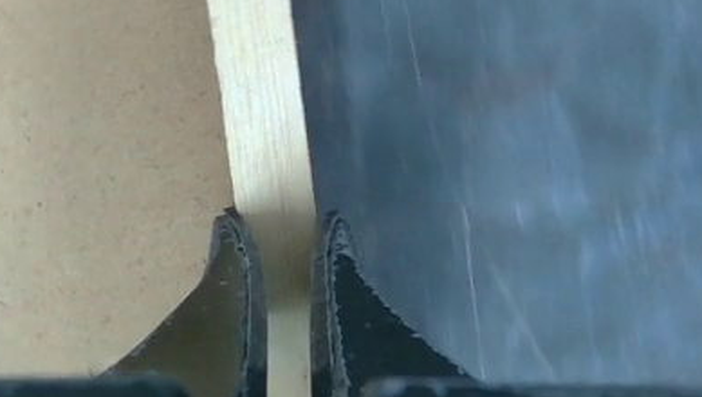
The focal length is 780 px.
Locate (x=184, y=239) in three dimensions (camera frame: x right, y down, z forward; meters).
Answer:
(-0.035, 0.008, 0.164)

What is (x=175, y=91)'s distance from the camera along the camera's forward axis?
0.515ft

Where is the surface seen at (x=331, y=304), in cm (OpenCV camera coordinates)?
(-0.3, 1.3, 9.9)

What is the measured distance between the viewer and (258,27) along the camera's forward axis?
0.436ft

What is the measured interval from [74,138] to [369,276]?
0.224 feet

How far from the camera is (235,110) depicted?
13.5 centimetres

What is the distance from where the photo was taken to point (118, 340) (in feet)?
0.547

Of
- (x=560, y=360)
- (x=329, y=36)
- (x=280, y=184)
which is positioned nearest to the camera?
(x=280, y=184)

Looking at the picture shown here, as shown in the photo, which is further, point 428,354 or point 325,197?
point 325,197

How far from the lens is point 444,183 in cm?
16.6

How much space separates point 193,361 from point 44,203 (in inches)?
3.68

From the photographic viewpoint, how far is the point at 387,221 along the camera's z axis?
0.167 metres

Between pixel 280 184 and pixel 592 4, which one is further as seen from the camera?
pixel 592 4

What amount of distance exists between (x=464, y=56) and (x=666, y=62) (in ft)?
0.141

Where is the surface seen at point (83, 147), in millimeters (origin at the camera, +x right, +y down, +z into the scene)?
(-55, -11, 158)

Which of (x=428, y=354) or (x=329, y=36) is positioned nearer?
(x=428, y=354)

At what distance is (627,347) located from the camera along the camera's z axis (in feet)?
0.587

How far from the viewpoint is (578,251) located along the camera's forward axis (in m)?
0.173

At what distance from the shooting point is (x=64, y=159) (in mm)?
158

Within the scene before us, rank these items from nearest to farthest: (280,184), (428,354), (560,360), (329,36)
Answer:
(428,354), (280,184), (329,36), (560,360)

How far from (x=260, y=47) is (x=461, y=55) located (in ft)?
0.154

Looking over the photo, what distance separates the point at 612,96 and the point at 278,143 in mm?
75
